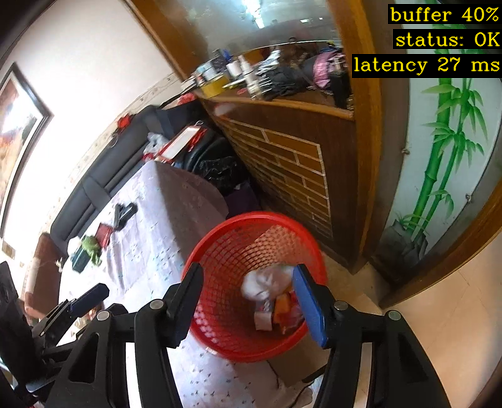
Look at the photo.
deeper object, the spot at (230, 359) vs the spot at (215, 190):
spot at (215, 190)
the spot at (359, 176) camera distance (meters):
0.351
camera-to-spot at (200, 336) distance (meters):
0.214
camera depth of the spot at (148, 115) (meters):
1.250
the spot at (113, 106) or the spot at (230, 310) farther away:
spot at (113, 106)
